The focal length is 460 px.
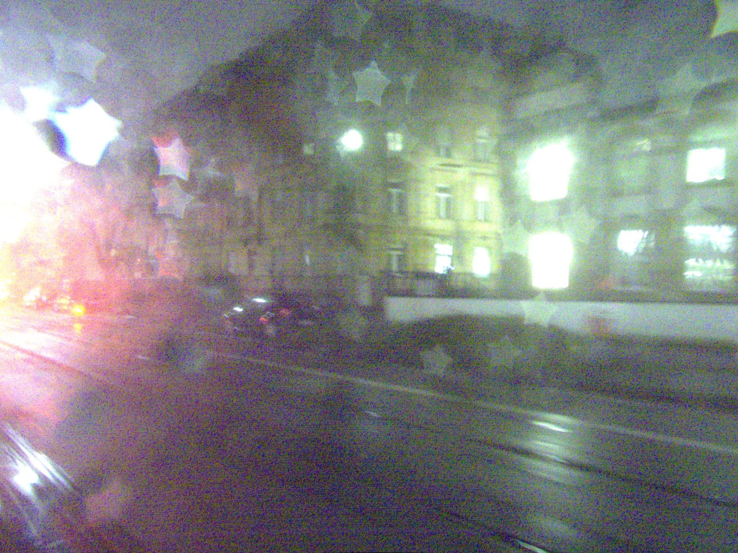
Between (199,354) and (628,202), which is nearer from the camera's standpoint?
(199,354)

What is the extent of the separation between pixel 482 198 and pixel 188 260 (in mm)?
25506

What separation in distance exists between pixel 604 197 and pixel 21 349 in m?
19.1

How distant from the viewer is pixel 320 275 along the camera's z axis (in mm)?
28317

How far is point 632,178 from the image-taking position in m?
17.0

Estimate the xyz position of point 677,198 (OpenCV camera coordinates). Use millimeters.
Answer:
(10834, -2664, 15821)

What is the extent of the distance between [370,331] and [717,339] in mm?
7913

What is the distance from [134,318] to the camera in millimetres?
23610

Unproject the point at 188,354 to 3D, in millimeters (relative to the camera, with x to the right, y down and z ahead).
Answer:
(-4094, 1718, 10611)

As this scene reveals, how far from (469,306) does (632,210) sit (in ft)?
25.4

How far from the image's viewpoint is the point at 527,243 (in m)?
19.5

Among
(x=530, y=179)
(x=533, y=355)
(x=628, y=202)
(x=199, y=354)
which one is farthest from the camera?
(x=530, y=179)

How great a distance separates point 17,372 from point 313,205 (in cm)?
2164

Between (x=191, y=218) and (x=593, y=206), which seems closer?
(x=593, y=206)

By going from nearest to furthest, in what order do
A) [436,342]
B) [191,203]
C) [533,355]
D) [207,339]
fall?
[533,355] → [436,342] → [207,339] → [191,203]

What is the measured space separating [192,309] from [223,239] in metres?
10.4

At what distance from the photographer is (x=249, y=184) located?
33.3 m

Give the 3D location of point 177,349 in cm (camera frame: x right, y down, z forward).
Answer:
(-472, 176, 1154)

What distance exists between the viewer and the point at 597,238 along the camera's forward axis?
17.6 meters

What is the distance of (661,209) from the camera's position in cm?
1617

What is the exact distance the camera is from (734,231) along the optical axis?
48.8 ft

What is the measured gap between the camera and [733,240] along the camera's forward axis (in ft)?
49.0

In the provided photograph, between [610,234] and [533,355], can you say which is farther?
[610,234]
